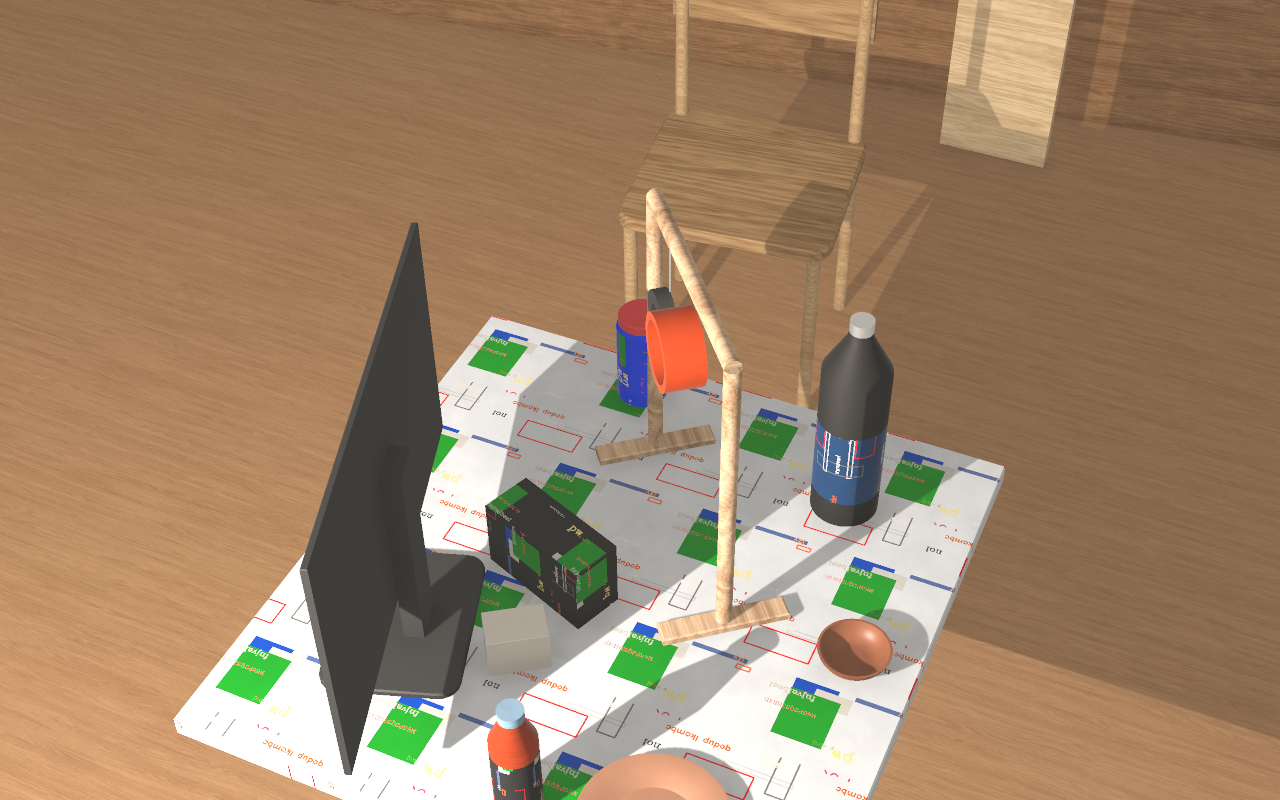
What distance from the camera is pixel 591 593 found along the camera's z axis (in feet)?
6.720

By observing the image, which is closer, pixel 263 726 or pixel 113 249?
pixel 263 726

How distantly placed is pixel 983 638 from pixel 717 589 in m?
1.331

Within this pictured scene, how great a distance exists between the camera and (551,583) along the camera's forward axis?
2058 millimetres

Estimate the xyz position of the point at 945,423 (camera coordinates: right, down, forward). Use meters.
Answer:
(0.652, 0.050, 3.635)

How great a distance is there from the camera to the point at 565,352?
2.439 meters

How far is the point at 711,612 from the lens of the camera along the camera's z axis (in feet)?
6.796

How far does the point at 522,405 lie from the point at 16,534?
1549 mm

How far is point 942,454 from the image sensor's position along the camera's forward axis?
7.486ft

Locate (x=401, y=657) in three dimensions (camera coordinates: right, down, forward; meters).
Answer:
(-0.284, 0.306, 2.028)

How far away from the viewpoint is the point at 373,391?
1.825 meters

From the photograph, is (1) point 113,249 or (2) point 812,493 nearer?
(2) point 812,493

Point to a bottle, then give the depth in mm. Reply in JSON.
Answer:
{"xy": [851, 426], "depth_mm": 2066}

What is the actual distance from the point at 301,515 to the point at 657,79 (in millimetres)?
1763

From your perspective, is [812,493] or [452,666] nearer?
[452,666]

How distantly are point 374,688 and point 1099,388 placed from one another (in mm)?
2189

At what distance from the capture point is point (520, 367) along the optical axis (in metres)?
2.416

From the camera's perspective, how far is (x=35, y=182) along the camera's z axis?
4.302m

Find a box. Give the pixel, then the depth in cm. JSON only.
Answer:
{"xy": [516, 639], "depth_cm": 198.4}
